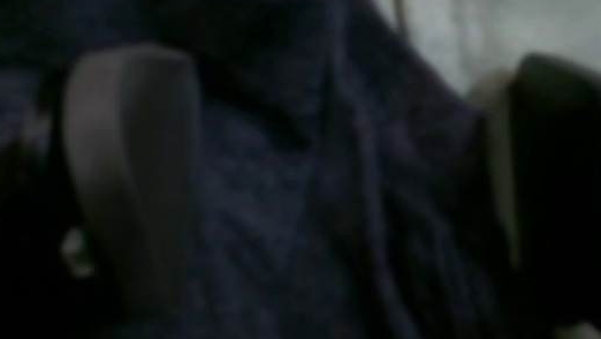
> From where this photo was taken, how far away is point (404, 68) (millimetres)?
97mm.
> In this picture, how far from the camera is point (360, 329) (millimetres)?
95mm.
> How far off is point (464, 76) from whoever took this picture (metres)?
0.097m.
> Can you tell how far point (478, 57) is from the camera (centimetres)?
9.9cm.
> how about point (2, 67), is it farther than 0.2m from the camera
No.
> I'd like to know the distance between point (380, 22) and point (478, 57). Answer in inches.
0.7in.
